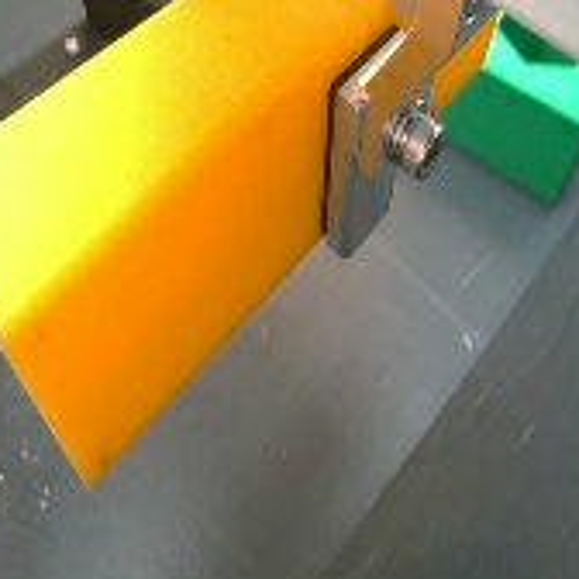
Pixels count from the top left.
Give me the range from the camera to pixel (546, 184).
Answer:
Approximately 12.6 inches.
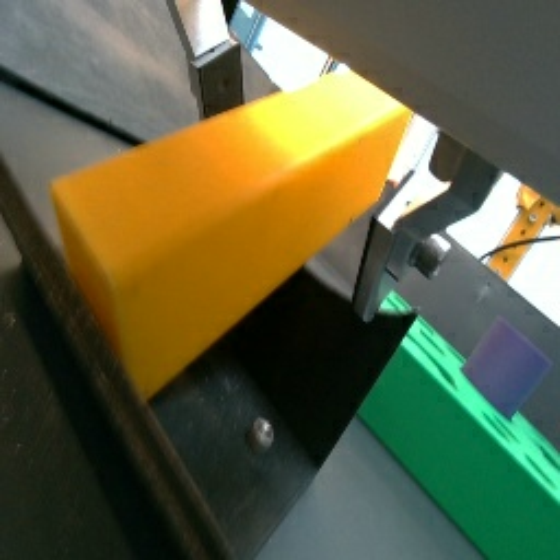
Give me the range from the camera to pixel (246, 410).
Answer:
Approximately 5.8 inches.
